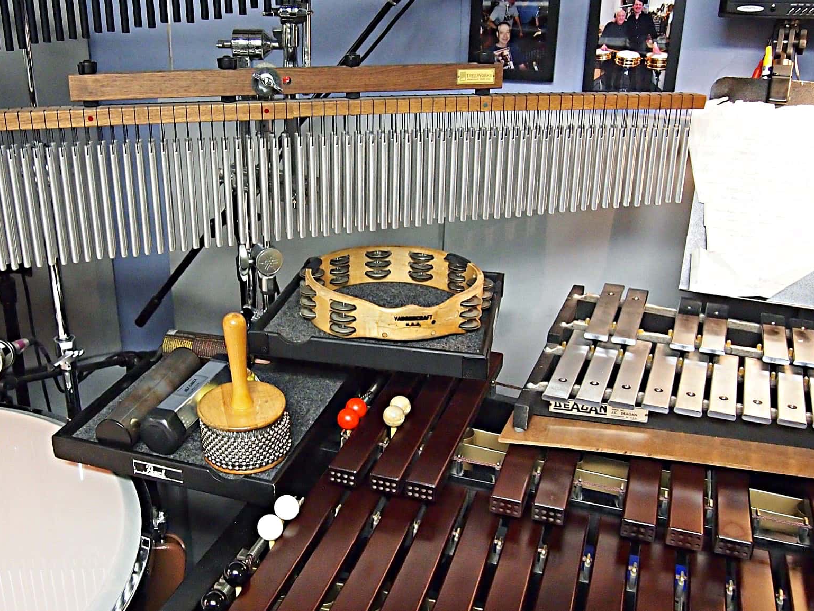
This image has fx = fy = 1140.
**depth from camera for the stand clamp located at (785,59)**
1.3 metres

**Give me the range from the camera to the metal stand pole located at (57,290).**
1.3 metres

**What distance is the spot at pixel (181,309) from the camera at?**
1.8 metres

**what depth is the spot at pixel (789,245) at**
1.2 metres

**If you stretched a string from the stand clamp located at (785,59) straight to the metal stand pole located at (57,290), how long would it be?**
0.8 metres

